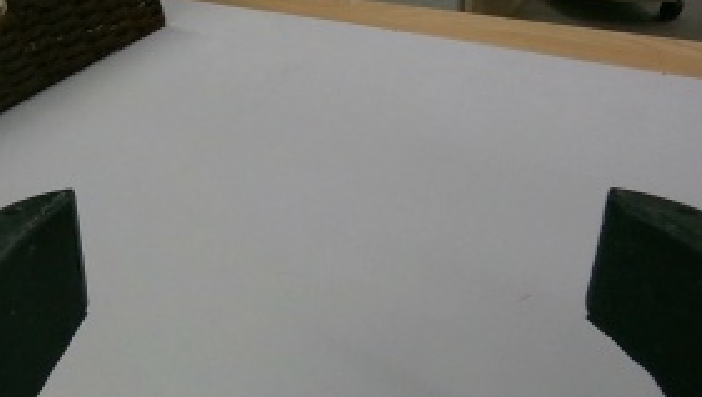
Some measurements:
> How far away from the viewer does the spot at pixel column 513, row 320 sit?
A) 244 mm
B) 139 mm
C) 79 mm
A)
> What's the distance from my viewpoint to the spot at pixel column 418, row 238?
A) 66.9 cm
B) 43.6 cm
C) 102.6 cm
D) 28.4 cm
D)
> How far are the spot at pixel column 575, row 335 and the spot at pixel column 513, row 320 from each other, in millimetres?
24 mm
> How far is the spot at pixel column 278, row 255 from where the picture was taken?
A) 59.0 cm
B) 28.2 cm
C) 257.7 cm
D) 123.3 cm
B)
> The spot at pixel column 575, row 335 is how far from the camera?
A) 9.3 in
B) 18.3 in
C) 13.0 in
A)
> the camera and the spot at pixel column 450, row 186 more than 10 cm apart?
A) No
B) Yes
B)
